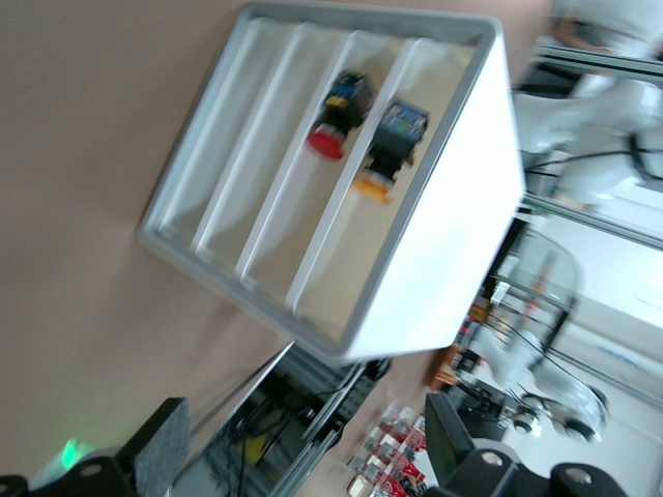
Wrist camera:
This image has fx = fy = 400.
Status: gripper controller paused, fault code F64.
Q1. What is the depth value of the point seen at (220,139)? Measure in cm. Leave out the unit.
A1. 43.4

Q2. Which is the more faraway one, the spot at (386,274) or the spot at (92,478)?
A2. spot at (386,274)

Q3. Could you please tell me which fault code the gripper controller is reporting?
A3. The gripper controller is reporting fault code F64.

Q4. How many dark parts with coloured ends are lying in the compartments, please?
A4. There are two dark parts in the compartments.

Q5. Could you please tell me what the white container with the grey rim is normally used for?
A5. It is normally used for keeping small items separated and organised.

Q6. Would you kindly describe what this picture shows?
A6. A white, grey-rimmed box with long compartments and some small dark parts inside sits on a brownish surface, with white robot arms in the background.

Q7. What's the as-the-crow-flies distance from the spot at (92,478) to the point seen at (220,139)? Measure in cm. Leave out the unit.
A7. 38.5

